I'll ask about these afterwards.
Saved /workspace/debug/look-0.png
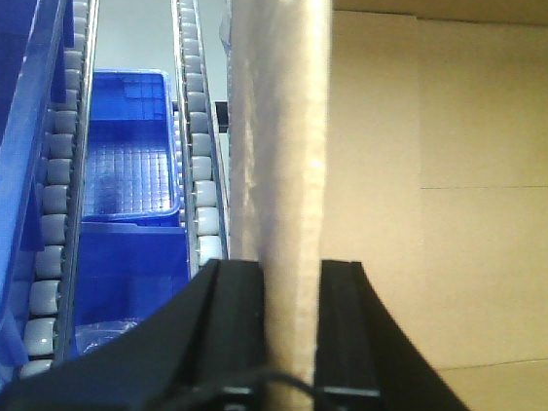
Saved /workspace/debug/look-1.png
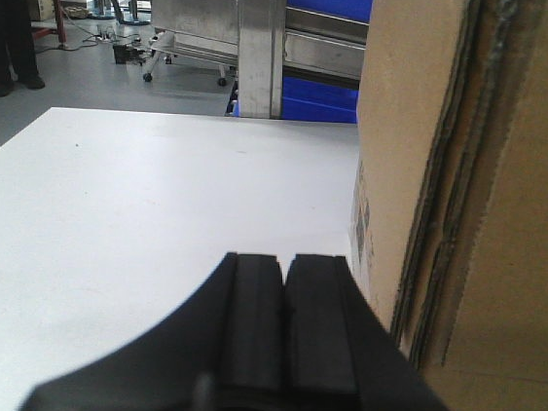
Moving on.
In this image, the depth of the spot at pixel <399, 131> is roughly 7.4in.
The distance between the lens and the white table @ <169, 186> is 20.0in.
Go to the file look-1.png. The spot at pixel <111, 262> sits 15.3in from the camera.
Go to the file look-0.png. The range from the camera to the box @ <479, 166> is 14.1in.
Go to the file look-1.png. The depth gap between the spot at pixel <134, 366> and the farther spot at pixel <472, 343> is 3.3in.
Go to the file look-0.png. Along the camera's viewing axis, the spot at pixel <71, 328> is 17.0in out.
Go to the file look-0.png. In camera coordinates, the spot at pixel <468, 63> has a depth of 14.0in.
